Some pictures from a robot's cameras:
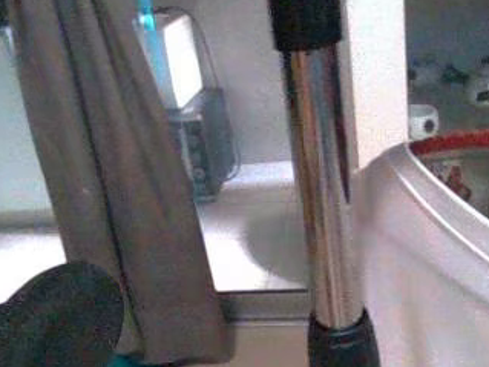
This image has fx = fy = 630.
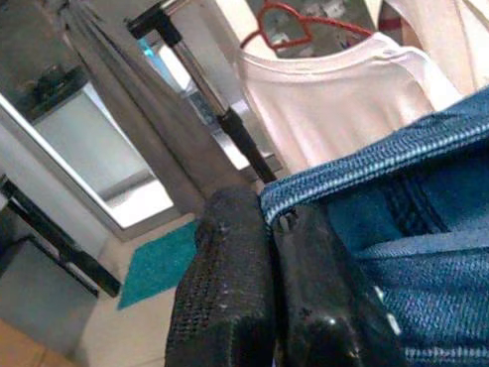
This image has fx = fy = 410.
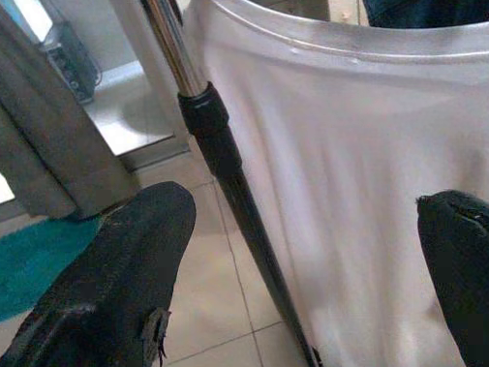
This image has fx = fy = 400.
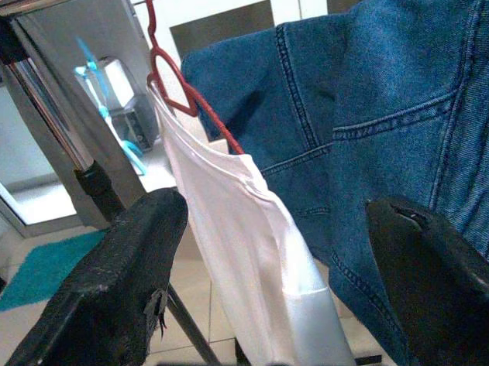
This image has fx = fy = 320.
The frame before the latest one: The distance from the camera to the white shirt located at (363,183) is 329 millimetres.
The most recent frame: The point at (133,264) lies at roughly 64 millimetres from the camera.
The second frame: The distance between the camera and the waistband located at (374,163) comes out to 93 millimetres.
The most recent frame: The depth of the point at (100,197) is 386 millimetres.
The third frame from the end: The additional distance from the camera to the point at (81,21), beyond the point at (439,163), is 1122 millimetres.
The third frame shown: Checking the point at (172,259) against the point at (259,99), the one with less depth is the point at (172,259).
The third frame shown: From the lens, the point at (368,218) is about 363 millimetres away.
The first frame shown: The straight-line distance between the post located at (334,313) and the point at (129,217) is 876 millimetres.
